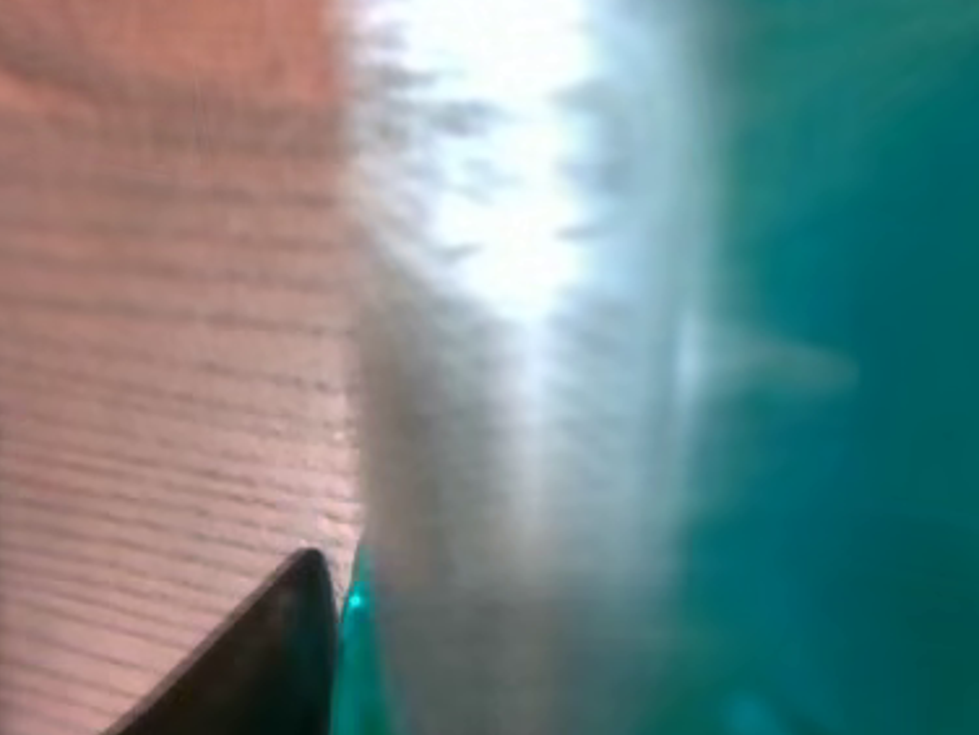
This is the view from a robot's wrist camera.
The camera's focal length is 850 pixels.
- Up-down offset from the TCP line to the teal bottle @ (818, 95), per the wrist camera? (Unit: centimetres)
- Up 5.5cm.
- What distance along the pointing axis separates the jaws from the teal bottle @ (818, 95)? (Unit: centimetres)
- 1.1cm.
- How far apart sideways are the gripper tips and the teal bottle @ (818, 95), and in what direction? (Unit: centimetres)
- Right 2.9cm.
